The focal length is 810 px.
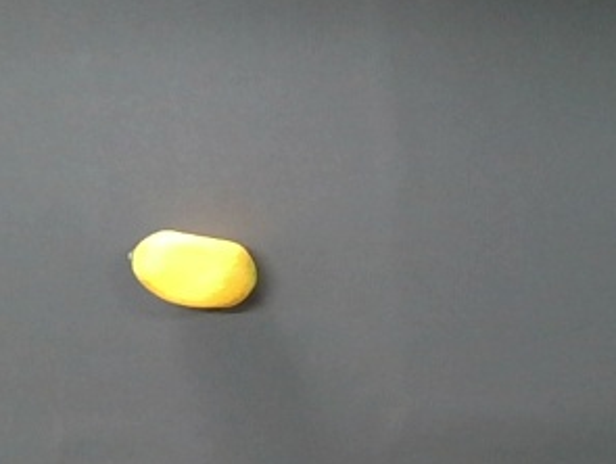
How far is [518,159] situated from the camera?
56.8 cm

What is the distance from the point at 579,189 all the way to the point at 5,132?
40.7 cm

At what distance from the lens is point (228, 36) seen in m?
0.583

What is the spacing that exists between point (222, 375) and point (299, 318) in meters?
0.070

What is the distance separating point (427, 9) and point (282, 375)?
273 millimetres

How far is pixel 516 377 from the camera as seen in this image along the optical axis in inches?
22.30

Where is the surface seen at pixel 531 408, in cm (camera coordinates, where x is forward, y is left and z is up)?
(56.5, -16.0, -12.6)

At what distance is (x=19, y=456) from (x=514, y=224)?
0.399 metres

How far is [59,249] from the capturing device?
1.943 feet

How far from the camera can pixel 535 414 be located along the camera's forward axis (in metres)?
0.565

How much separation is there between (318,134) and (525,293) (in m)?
0.183

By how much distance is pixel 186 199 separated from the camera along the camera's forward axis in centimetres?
58.6

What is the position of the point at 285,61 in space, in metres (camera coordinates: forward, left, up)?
(0.580, 0.015, 0.116)

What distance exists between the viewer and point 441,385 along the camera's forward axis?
1.872ft

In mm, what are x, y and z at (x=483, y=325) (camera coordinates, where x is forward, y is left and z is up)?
(569, -125, -66)

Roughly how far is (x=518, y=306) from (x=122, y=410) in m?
0.297

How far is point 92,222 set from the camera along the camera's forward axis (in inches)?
23.25

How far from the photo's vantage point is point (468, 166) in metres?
0.571
